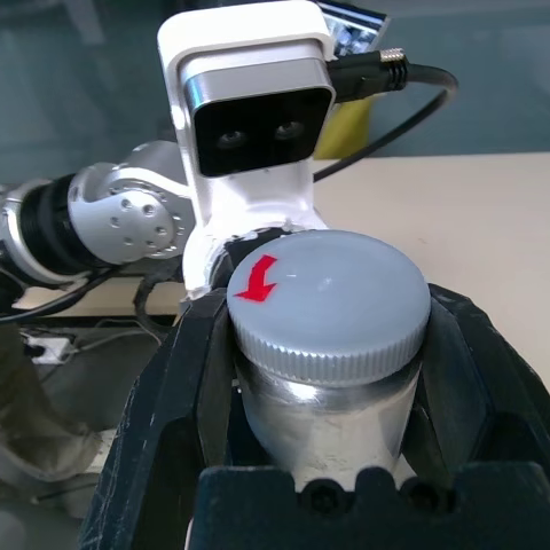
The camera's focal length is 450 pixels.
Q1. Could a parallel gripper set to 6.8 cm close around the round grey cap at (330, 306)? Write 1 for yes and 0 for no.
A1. 1

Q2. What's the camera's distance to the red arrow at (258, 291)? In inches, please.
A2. 4.7 in or so.

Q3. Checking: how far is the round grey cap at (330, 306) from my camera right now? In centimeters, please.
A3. The round grey cap at (330, 306) sits about 11.4 cm away.

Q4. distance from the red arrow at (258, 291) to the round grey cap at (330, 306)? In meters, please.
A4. approx 0.020 m

